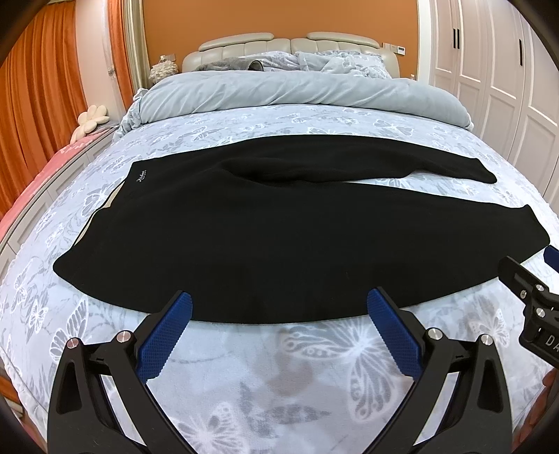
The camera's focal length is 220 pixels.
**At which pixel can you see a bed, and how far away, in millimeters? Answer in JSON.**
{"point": [279, 366], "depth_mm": 148}

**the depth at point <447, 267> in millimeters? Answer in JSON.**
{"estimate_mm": 190}

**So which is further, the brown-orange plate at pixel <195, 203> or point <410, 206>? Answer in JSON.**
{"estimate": null}

